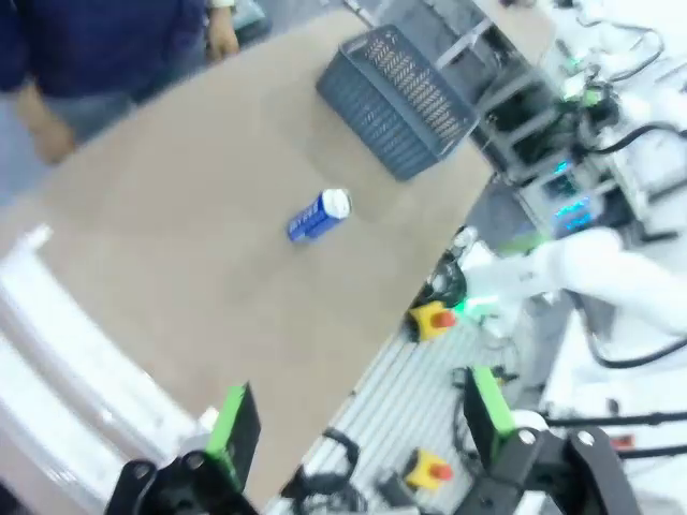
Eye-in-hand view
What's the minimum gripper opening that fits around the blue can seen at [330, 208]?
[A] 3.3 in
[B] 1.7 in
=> [B]
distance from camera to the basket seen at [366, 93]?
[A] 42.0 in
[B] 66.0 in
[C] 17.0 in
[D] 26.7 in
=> [D]
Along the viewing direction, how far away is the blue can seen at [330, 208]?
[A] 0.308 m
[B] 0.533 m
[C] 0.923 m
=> [B]
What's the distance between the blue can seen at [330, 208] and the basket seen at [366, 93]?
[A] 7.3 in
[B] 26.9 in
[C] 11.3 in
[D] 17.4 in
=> [C]
